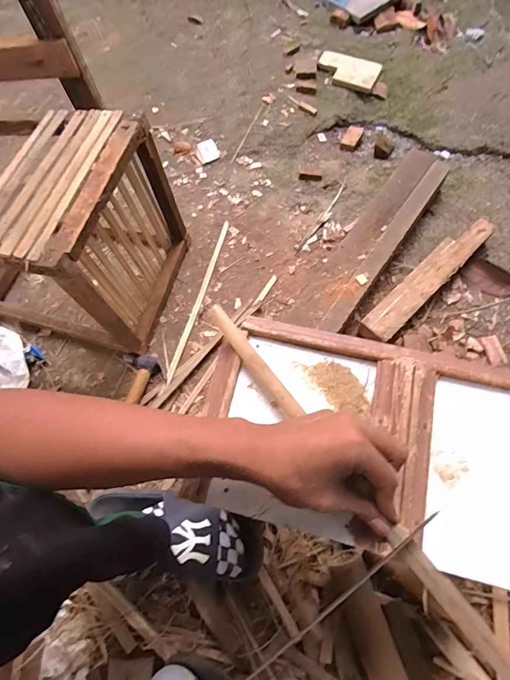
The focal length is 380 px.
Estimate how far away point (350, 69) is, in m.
1.095
